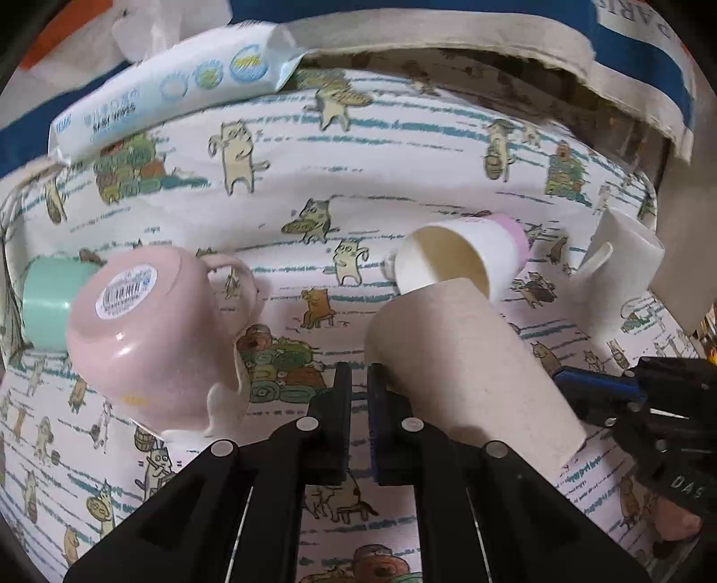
Along the camera's viewing axis, the point at 223,132 is 14cm out.
The camera depth at the point at 394,310 is 12cm.
Out of the point at 534,401 and the point at 472,183, the one further from the camera is the point at 472,183.
Measured from the camera, the point at 229,288 sits behind the point at 249,218 by 4cm.
From the lens, the point at 270,427 is about 14cm away.
The point at 223,132 lies at a distance from the point at 394,310 of about 16cm.
From the point at 249,218 to the point at 534,401 it is 20cm.
